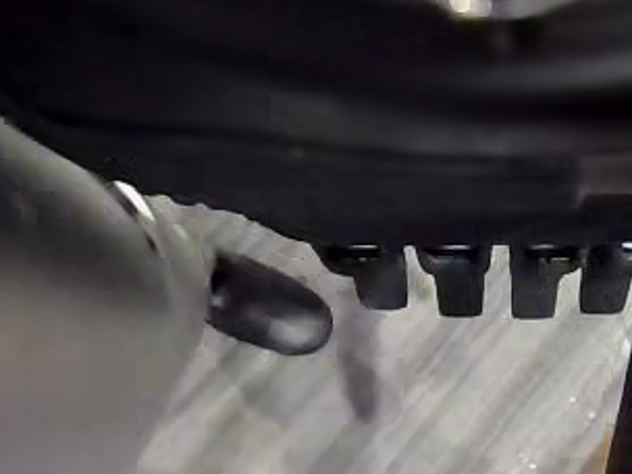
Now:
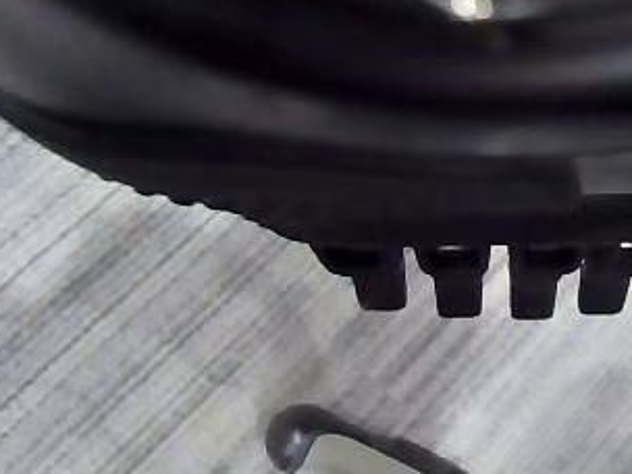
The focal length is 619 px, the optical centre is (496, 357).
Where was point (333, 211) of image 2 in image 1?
on the gripper
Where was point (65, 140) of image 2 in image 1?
on the gripper
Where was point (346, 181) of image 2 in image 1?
on the gripper
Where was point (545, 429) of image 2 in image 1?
hidden
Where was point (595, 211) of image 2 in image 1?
on the gripper
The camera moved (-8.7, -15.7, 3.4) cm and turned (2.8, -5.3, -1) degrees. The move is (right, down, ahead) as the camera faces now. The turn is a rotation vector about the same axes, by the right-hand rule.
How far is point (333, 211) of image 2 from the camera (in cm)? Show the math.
Match in image 1: it moves with the camera, so can't triangulate
Depth: about 7.4 cm
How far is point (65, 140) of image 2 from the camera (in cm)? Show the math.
Match in image 1: it moves with the camera, so can't triangulate
Depth: about 5.8 cm
